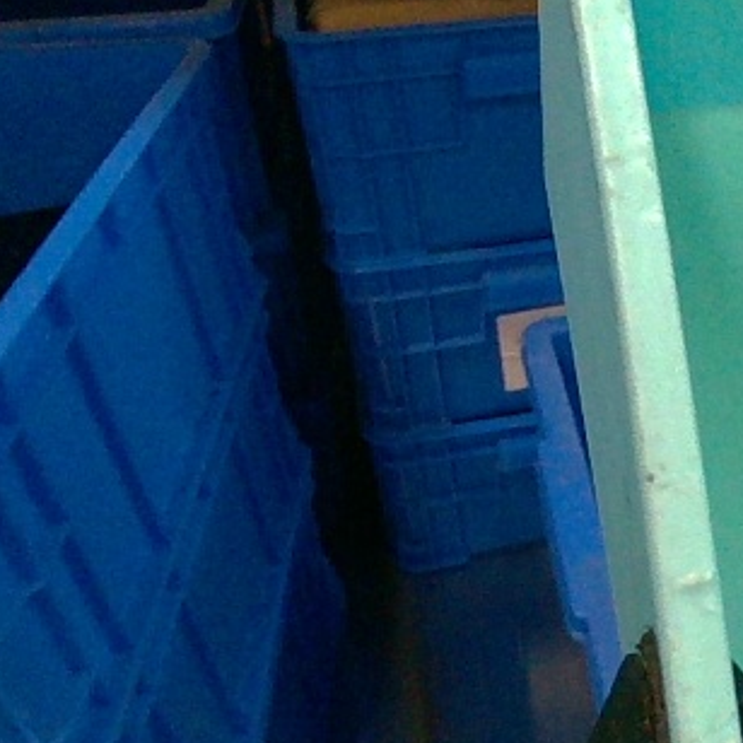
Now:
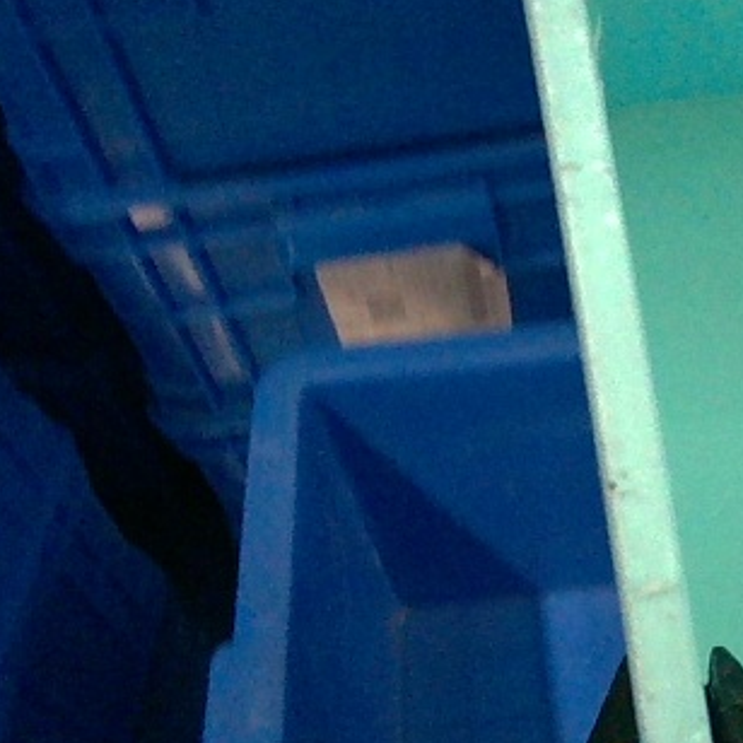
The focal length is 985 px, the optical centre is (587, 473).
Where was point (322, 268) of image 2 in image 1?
[501, 317]
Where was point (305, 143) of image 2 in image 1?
[508, 229]
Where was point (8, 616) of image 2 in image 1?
[280, 553]
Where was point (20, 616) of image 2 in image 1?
[285, 556]
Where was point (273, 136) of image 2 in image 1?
[490, 224]
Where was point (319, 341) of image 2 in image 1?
[492, 374]
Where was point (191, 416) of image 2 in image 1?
[396, 431]
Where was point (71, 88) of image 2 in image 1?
[379, 190]
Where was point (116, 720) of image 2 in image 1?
[319, 670]
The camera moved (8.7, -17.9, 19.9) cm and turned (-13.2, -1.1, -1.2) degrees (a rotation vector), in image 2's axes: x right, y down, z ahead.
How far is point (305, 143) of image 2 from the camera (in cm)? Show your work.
Same point in image 1: (508, 229)
Lens distortion: small
Without the rotation = (508, 229) rotated by (13.2, 1.1, 1.2) degrees = (529, -32)
Parallax in x = 529 − 305 = 224 px
Pixels from centre = 529 − 587 = -58 px
Depth = (focal length × move right − pixels from centre × move ahead) / parallax = (985 × 8.7 − (-58) × 19.9) / 224 = (8569.5 − (-1154.2)) / 224 = 9723.7 / 224 = 43.4 cm
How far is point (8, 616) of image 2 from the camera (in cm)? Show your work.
Same point in image 1: (280, 553)
Lens distortion: small
Without the rotation = (280, 553) rotated by (13.2, 1.1, 1.2) degrees = (299, 319)
Parallax in y = 319 − 616 = -297 px
Pixels from centre = 319 − 473 = -154 px
Depth = (focal length × move down − pixels from centre × move ahead) / parallax = (985 × (-17.9) − (-154) × 19.9) / (-297) = (-17631.5 − (-3064.6)) / (-297) = -14566.9 / (-297) = 49.0 cm
